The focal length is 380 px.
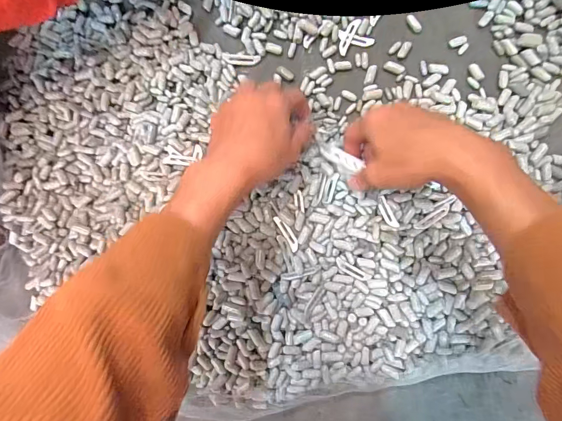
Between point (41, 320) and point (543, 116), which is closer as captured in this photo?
point (41, 320)

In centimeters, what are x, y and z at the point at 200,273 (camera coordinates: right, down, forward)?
(-5.4, 4.2, 25.5)

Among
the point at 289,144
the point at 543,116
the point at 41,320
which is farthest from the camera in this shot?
the point at 543,116

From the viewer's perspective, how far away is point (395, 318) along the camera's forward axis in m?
0.37

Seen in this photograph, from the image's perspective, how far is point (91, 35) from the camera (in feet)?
1.41

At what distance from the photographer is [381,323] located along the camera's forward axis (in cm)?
37.7

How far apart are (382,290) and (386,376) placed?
3.45 inches

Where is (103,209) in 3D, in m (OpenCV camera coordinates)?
(-0.190, -0.001, 0.409)

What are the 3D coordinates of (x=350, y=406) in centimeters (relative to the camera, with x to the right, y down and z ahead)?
(7.3, 20.5, 39.9)

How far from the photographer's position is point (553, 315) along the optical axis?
0.20 m

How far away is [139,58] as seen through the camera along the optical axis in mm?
419

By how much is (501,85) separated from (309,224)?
0.24 metres

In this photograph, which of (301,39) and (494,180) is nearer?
(494,180)

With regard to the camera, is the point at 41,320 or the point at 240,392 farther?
the point at 240,392

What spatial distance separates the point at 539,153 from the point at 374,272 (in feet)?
0.64

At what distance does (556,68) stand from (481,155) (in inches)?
9.11

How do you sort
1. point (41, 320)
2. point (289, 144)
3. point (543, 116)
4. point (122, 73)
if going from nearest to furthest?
point (41, 320) → point (289, 144) → point (543, 116) → point (122, 73)

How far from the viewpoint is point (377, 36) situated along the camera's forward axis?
0.40 m

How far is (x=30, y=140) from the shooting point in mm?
423

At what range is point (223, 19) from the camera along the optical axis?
1.361 ft

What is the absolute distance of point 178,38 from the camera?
0.42 m

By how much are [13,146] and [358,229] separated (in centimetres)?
38.8

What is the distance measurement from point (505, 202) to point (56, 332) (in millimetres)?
263
